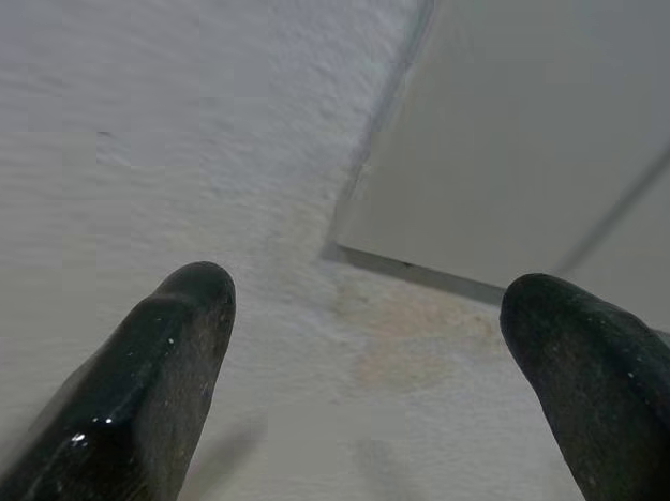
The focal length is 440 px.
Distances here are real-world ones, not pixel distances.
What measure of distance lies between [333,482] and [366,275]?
4.37 inches

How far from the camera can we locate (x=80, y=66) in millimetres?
100

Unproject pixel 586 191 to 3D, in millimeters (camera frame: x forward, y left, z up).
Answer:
(122, -71, 17)

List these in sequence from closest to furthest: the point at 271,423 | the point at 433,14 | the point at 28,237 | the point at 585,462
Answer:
the point at 585,462
the point at 433,14
the point at 28,237
the point at 271,423

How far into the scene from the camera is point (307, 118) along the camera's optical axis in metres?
0.110

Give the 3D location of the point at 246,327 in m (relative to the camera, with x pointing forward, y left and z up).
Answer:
(0.144, 0.029, -0.025)

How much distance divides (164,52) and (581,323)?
0.338ft

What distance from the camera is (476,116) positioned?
0.361 feet

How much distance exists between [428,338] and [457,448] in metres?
0.068

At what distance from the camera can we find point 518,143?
114 millimetres

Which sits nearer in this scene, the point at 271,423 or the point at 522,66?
the point at 522,66

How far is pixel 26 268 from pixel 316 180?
0.285 feet

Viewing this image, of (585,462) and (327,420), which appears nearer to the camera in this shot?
(585,462)

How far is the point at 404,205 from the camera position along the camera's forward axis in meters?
0.123

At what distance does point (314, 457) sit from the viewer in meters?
0.183

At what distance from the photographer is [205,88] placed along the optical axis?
10.4 cm

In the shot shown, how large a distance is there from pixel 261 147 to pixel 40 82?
0.051 meters

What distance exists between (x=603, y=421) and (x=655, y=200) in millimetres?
87

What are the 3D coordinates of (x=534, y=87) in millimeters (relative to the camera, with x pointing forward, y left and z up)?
(107, -49, 40)

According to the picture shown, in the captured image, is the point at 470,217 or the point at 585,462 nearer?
the point at 585,462

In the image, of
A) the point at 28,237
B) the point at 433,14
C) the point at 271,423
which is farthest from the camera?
the point at 271,423

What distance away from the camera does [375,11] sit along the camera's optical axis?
0.099m

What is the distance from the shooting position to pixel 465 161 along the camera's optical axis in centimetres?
11.6
